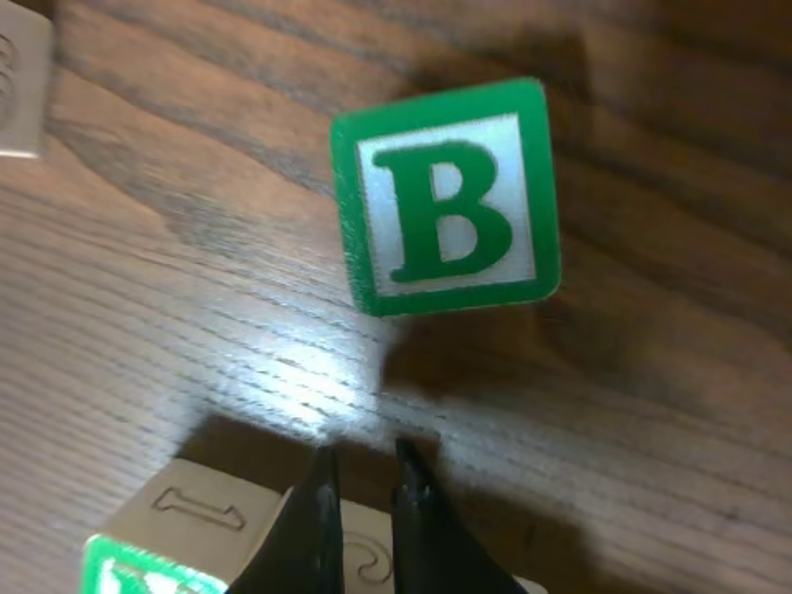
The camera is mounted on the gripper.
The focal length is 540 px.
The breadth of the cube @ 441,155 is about 0.030 meters.
